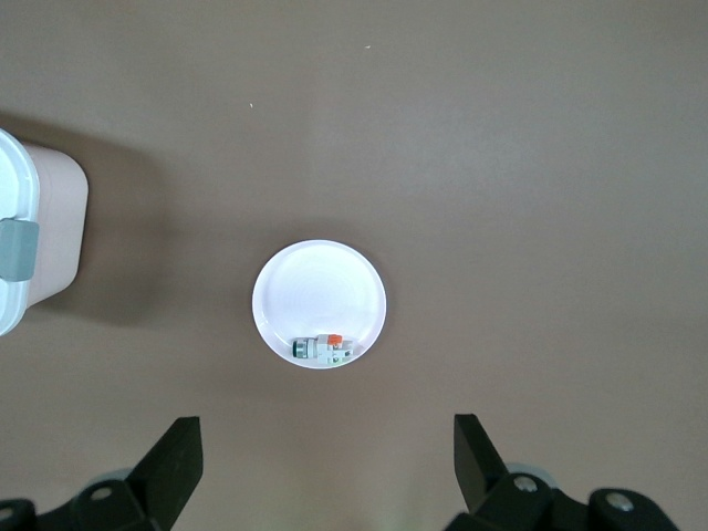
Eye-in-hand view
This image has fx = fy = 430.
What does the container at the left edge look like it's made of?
It looks like it's made of plastic.
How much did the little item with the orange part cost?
I can't tell its price from the photo.
Let me know the depth of the spot at pixel (x=316, y=145). In inches, please.
22.3 in.
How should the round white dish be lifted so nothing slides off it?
Keep it level and lift slowly.
which of the plate located at (x=321, y=293) and the box located at (x=34, y=232) does the camera see from farther away
The plate.
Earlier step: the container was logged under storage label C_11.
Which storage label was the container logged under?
It was logged under storage label C_11.
